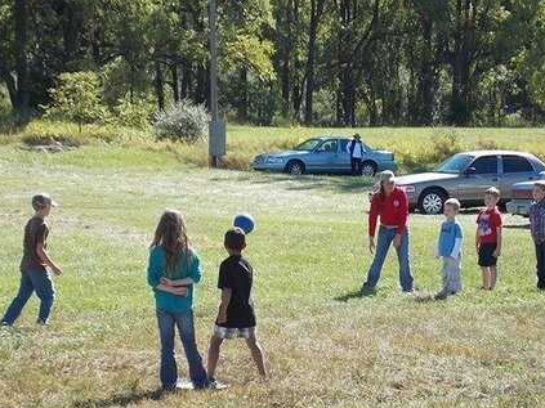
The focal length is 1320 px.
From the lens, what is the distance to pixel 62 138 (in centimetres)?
4799

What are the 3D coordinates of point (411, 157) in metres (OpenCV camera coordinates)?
(5.15, -1.72, 48.76)

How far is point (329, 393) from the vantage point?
35.9ft

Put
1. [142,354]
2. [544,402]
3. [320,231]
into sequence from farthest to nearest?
[320,231], [142,354], [544,402]

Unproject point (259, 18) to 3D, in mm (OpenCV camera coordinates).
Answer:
(-565, -8173, 58234)

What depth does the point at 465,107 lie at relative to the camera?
7946 cm

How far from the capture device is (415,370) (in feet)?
38.5

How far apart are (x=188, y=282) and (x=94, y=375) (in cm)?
132

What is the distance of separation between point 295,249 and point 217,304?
662cm

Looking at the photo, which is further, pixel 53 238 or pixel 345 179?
pixel 345 179

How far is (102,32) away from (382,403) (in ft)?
164

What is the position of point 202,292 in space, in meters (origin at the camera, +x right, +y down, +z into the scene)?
(-0.92, 1.18, 17.54)

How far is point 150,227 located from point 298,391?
15.6 metres

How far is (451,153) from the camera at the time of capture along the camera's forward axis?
4930 cm

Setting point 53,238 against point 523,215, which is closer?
point 53,238

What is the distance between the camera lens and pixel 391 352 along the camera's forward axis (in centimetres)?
1252

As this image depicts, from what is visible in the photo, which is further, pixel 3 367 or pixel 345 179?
pixel 345 179

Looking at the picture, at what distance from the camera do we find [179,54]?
57947 millimetres

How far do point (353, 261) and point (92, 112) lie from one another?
31100mm

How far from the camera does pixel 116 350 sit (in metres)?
12.7

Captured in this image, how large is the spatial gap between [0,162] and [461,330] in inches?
1146

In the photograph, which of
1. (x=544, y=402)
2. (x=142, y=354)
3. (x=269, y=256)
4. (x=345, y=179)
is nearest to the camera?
(x=544, y=402)

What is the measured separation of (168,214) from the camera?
11.1 metres
